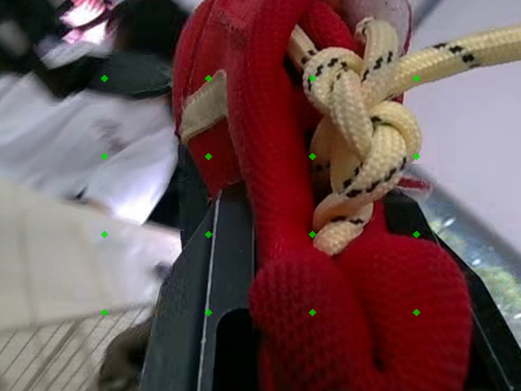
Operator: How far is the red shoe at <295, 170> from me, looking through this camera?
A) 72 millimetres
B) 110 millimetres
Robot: A
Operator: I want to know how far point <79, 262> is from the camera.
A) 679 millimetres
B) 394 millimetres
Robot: A
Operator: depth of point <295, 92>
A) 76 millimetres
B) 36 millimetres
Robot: A
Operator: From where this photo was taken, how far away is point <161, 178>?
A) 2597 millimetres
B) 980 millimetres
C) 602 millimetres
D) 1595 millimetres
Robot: B
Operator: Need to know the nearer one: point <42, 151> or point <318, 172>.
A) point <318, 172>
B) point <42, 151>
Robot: A
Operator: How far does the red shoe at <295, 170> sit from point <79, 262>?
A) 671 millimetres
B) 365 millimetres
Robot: A
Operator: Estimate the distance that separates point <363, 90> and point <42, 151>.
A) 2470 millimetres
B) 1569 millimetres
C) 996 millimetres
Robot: C
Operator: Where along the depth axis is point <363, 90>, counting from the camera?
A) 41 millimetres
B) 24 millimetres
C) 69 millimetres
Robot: C
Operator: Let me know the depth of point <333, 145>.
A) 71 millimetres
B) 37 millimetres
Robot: A
